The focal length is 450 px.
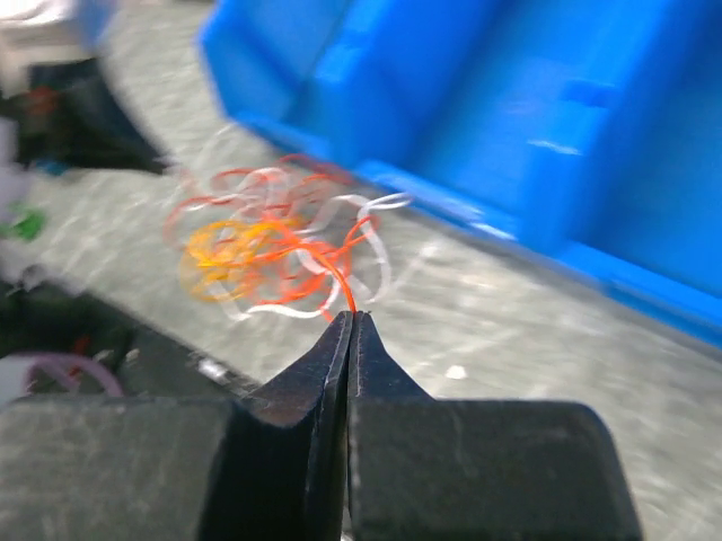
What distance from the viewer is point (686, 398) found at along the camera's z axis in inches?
9.93

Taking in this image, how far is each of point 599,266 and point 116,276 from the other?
48.7 cm

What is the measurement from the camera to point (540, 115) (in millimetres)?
333

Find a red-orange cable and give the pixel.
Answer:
(346,289)

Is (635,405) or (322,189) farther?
(322,189)

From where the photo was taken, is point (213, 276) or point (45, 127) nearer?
point (45, 127)

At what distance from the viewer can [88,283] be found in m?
0.52

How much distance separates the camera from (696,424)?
0.811ft

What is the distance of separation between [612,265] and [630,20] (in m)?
0.12

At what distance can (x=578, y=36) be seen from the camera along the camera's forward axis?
13.22 inches

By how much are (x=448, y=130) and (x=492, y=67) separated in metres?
0.06

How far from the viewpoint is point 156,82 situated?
0.57 metres

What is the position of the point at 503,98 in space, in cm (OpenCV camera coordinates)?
(10.6, -13.5, 35.0)

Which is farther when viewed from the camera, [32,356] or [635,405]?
[32,356]

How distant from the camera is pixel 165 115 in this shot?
539 mm

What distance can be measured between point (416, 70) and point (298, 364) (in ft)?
0.95

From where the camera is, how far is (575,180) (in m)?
0.21

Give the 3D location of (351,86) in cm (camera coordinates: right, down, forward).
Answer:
(-1.2, -11.7, 28.5)
